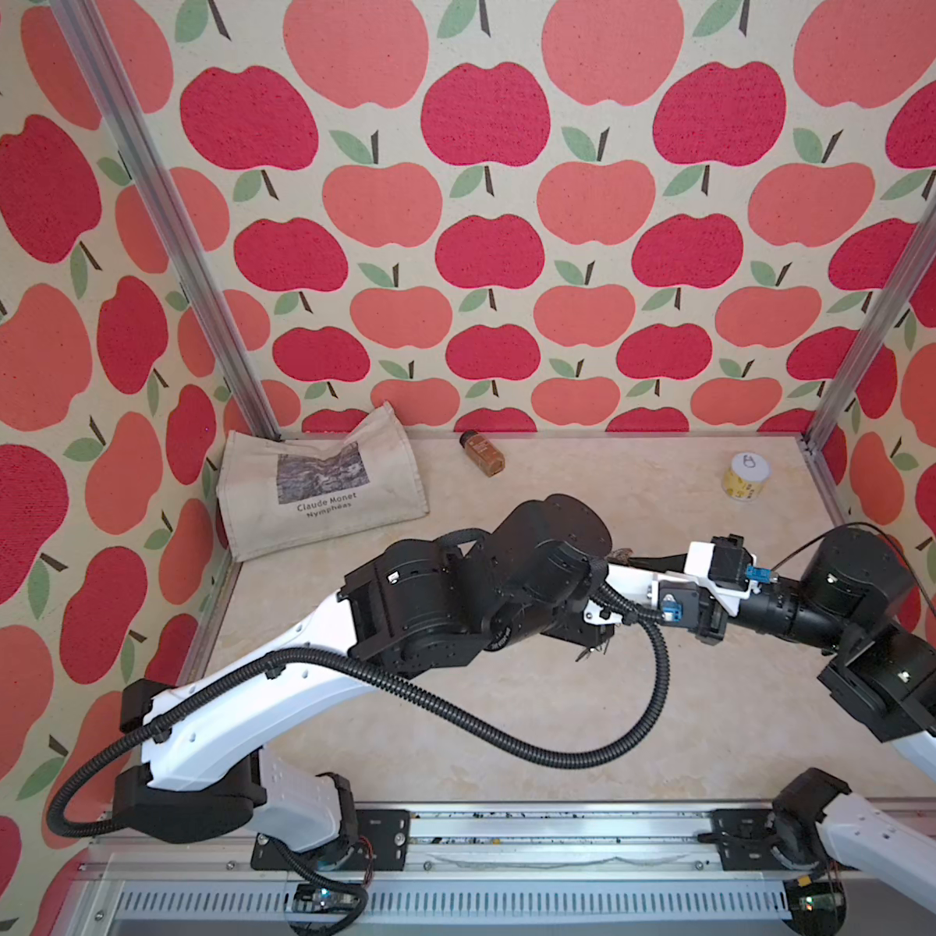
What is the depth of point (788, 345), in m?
1.11
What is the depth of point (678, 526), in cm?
108.4
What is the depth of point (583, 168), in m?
0.89
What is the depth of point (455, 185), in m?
0.91
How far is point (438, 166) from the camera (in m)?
0.88
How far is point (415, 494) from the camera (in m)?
1.11
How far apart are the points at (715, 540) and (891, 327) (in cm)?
76.6
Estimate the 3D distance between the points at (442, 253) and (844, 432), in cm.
88.1
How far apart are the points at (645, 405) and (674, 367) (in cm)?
10.8
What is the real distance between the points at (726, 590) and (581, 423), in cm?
82.8
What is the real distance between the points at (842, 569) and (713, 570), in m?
0.10
